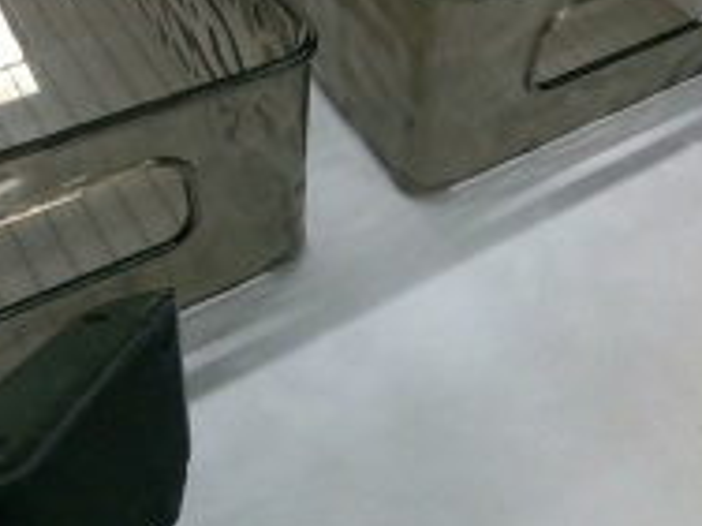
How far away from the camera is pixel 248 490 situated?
19.7cm

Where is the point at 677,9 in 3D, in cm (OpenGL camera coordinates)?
(13.0, 10.1, -31.1)

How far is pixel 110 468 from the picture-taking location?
79 millimetres

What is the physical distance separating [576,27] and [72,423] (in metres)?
0.27

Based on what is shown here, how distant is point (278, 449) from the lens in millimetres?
204

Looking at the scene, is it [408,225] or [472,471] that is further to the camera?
[408,225]

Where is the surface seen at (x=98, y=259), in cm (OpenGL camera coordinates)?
(-6.9, 0.1, -23.2)

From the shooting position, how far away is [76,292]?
0.19 metres

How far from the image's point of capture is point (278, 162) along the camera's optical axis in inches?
7.75

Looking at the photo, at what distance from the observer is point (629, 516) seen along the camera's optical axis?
7.69 inches

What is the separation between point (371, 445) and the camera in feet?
0.67

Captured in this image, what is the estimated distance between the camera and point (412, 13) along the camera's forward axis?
0.20 meters

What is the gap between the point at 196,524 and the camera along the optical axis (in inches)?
7.57

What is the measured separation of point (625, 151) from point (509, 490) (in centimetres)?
12.9

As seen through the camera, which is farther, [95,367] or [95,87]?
[95,87]

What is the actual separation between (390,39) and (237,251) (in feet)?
0.23

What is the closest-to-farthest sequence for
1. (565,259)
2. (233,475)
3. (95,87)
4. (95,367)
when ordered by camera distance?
(95,367)
(233,475)
(565,259)
(95,87)

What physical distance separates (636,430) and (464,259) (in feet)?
0.23

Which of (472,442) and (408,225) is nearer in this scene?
(472,442)

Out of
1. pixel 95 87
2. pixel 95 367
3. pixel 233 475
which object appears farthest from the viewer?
pixel 95 87

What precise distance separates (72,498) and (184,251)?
0.438 ft

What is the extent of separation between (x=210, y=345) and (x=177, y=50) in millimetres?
107

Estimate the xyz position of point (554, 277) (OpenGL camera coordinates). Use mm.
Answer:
(61, -4, -237)
